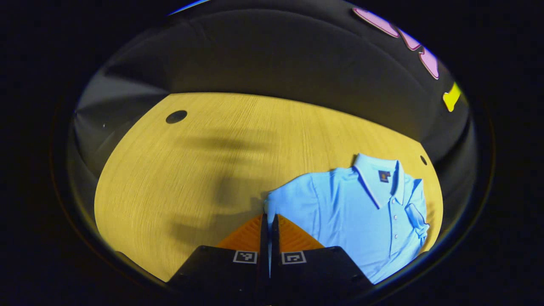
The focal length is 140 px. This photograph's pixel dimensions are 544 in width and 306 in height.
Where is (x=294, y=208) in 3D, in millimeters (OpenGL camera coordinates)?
(29, -75, -160)

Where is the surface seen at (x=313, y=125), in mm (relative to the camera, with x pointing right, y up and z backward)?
(95, 79, -291)

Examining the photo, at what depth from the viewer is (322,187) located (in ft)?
0.602

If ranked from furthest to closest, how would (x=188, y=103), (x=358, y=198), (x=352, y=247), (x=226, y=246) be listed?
(x=188, y=103) > (x=358, y=198) > (x=352, y=247) > (x=226, y=246)

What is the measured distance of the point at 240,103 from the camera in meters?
0.304

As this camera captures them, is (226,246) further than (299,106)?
No

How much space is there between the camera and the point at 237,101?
0.309 metres

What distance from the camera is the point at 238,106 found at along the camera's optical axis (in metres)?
0.296

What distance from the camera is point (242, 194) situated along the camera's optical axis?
0.177 m

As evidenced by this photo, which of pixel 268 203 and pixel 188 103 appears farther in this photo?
pixel 188 103

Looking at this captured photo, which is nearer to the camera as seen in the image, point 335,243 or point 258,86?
point 335,243

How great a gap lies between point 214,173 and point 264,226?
0.399 feet

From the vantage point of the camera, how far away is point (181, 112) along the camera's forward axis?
266 millimetres

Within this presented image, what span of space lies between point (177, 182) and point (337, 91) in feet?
1.314

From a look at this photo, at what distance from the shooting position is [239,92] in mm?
323

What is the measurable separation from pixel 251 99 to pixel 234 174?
0.768 ft

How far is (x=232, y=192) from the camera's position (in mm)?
176

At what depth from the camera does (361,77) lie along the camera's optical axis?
21.6 cm

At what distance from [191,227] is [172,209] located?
4.4cm

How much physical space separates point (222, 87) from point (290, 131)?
0.769ft

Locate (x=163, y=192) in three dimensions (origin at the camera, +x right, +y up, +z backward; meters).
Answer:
(-0.167, -0.064, -0.154)

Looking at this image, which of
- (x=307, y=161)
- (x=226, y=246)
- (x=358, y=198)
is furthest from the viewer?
(x=307, y=161)

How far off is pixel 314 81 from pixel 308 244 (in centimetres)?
34.0
